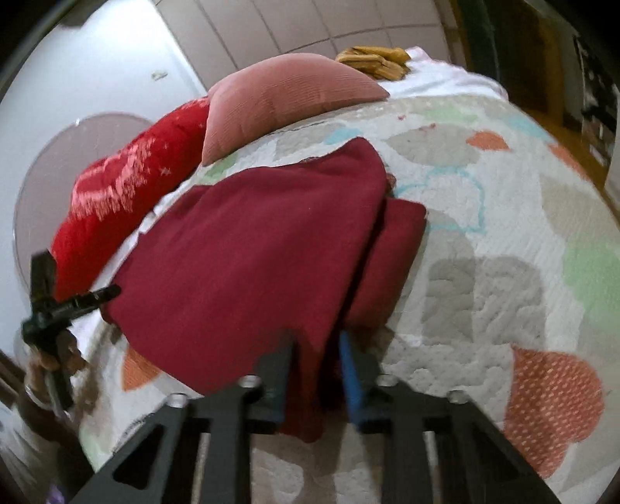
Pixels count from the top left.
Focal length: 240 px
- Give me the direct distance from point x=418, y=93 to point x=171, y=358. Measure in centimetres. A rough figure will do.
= 60
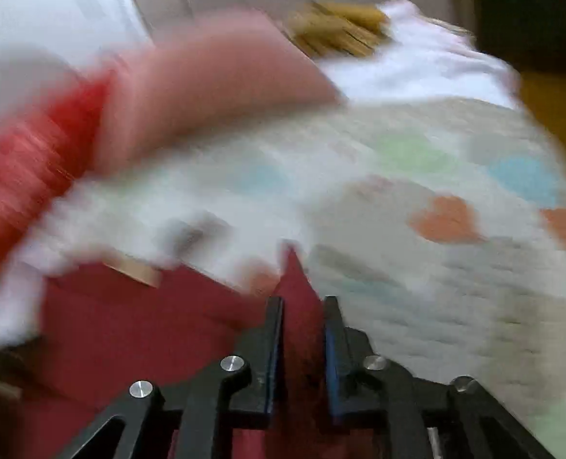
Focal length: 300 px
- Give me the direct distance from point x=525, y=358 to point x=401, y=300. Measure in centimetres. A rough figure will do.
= 11
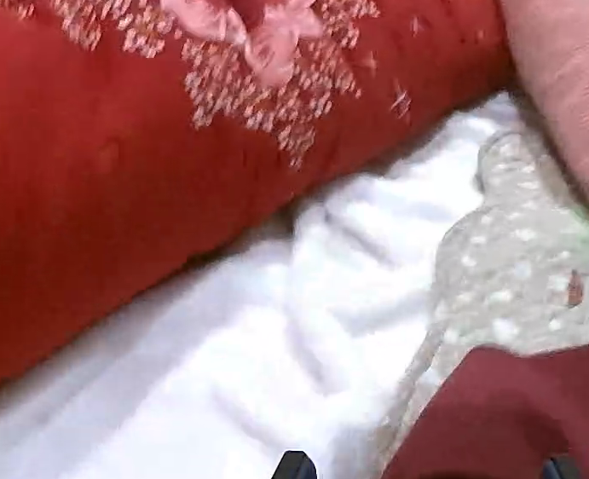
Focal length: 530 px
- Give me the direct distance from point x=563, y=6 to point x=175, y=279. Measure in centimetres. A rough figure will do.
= 45
